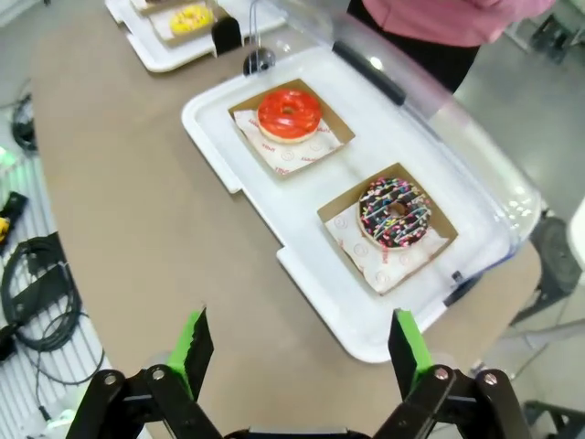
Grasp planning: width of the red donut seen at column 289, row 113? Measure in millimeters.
approx. 91 mm

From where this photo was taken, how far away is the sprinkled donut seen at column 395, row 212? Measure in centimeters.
approx. 40.9 cm

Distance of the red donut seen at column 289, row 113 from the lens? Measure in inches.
approx. 18.2 in

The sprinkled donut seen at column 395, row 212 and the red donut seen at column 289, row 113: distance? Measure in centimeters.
approx. 20.7 cm

